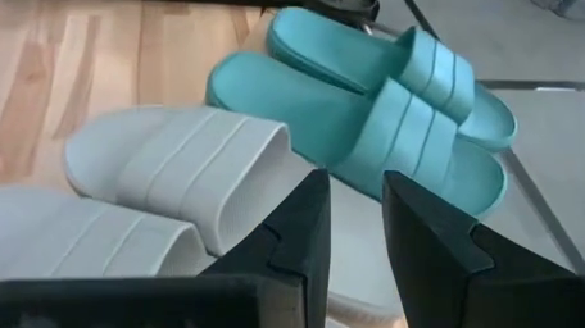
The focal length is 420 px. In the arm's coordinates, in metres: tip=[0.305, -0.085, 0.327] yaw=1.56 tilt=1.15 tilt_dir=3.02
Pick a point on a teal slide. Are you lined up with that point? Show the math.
Teal slide: pixel (363, 136)
Spot straight below the gripper: below the image
Offset right in the image ≈ 0.050 m
Offset up in the image ≈ 0.144 m
Image right, in the arm's axes = (cos(yaw), sin(yaw)) = (cos(1.56), sin(1.56)) = (0.011, 1.000)
Image up, in the arm's axes = (-sin(yaw), cos(yaw)) = (-1.000, 0.011)
Move = offset right · image right + offset up · image up = 0.050 · (0.011, 1.000) + 0.144 · (-1.000, 0.011) = (-0.143, 0.052) m
Target = tip + move = (0.305, -0.085) + (-0.143, 0.052) = (0.162, -0.033) m
Distance to move = √((-0.143)² + 0.052²) = 0.152 m
Lined up (within 0.02 m)? 0.152 ≥ 0.02, so no
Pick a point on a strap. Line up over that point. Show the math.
Strap: pixel (409, 132)
Spot straight below the gripper: below the image
Offset right in the image ≈ 0.086 m
Offset up in the image ≈ 0.152 m
Image right, in the arm's axes = (cos(yaw), sin(yaw)) = (cos(1.56), sin(1.56)) = (0.011, 1.000)
Image up, in the arm's axes = (-sin(yaw), cos(yaw)) = (-1.000, 0.011)
Move = offset right · image right + offset up · image up = 0.086 · (0.011, 1.000) + 0.152 · (-1.000, 0.011) = (-0.151, 0.088) m
Target = tip + move = (0.305, -0.085) + (-0.151, 0.088) = (0.154, 0.003) m
Distance to move = √((-0.151)² + 0.088²) = 0.175 m
Lined up before the move (within 0.02 m)? 0.175 ≥ 0.02, so no
